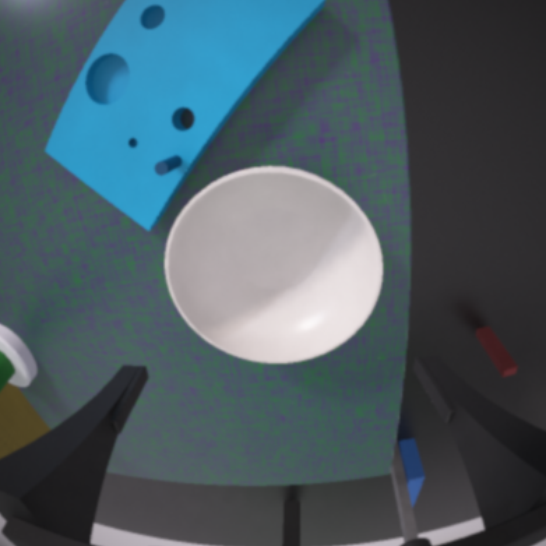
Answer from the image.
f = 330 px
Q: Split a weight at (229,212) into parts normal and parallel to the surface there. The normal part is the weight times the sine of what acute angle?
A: 58°
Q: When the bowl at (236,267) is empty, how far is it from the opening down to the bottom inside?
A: 4.4 cm
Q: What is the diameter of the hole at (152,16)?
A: 1.7 cm
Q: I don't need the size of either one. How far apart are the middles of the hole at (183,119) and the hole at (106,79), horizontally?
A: 6.3 cm
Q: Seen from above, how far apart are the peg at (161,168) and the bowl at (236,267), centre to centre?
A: 9.2 cm
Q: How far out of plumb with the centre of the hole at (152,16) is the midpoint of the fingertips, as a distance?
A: 17.3 cm
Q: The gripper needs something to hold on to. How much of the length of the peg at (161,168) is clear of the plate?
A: 2.6 cm
